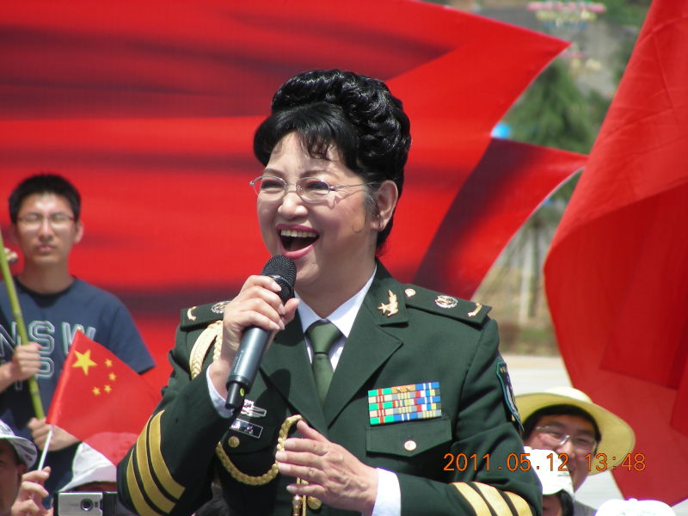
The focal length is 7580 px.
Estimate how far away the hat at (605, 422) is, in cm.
1593.0
